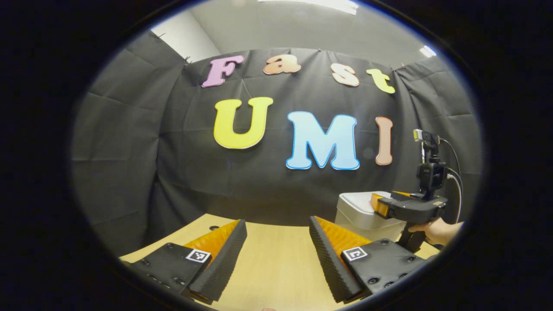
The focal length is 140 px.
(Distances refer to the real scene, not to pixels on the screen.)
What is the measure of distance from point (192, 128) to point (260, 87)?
1.705 ft

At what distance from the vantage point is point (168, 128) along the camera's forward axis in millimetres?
761

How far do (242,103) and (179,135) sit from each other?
19.20 inches

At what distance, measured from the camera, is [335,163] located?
0.656 meters

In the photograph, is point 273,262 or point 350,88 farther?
point 350,88

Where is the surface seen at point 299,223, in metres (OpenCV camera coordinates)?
(0.137, 0.415, 0.696)

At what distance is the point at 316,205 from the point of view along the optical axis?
678 mm

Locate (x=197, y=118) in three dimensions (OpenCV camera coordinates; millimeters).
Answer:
(-501, -301, 754)

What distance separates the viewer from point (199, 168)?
736mm

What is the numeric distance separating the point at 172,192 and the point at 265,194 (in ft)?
2.212

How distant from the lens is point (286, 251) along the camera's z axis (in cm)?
45.8

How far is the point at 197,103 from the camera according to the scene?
76.2 centimetres

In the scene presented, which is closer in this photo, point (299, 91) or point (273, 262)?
point (273, 262)

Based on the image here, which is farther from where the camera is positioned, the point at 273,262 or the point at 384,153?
the point at 384,153

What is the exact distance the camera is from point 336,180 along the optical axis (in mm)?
656

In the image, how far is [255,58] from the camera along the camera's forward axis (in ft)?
2.492

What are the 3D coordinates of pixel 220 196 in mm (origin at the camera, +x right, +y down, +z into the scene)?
(-313, 242, 727)

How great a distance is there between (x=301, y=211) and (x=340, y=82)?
913mm

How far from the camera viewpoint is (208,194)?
2.405 feet

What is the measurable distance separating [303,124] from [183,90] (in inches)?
37.73

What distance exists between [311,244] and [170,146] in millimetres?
1079
